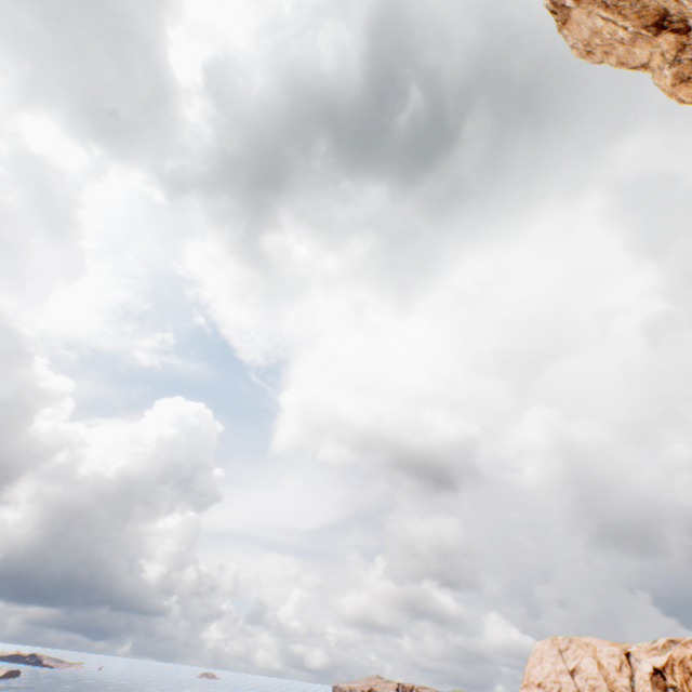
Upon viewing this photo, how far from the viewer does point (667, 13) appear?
13.0 metres

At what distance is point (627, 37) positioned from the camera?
49.4 feet

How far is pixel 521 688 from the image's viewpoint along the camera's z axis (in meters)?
73.6

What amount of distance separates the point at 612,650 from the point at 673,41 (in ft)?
306

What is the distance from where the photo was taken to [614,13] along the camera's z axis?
14.3 metres

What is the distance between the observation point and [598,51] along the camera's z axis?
17.5 meters

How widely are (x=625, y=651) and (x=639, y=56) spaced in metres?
92.0

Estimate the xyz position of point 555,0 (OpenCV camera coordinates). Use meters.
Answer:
(9.66, -15.94, 15.97)

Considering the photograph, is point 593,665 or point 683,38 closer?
point 683,38

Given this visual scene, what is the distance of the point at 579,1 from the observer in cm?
1466

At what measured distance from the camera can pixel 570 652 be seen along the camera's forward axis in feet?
238

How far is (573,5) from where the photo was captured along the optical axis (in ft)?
49.2

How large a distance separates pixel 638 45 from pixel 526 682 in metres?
106

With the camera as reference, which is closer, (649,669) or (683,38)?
(683,38)

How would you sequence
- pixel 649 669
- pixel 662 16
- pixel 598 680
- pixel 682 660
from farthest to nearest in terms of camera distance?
pixel 598 680
pixel 649 669
pixel 682 660
pixel 662 16

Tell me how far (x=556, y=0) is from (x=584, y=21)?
190 cm

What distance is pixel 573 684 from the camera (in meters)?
67.6

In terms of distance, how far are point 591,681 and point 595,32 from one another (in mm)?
98714

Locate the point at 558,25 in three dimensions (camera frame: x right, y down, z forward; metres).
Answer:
(11.05, -16.68, 18.00)

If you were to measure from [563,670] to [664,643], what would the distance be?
21.6 meters

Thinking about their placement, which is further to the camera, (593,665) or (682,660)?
(593,665)

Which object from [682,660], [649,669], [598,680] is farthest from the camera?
[598,680]

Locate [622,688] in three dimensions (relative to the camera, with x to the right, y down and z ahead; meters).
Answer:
(48.11, 59.59, 60.25)
